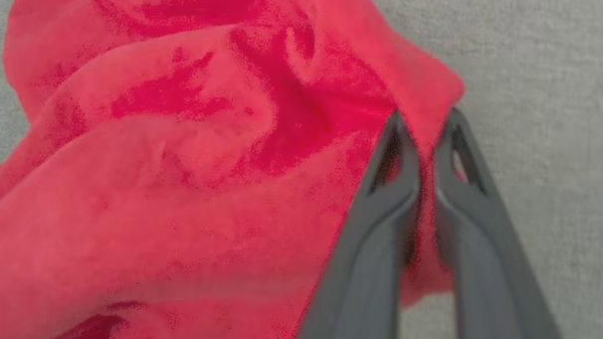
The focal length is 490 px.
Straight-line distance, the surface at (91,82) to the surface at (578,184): 17.1 cm.
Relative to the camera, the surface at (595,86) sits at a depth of 17.8 cm.
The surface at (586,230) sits 16.7 cm from the camera.
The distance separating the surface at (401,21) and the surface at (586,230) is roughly 11.9 cm.
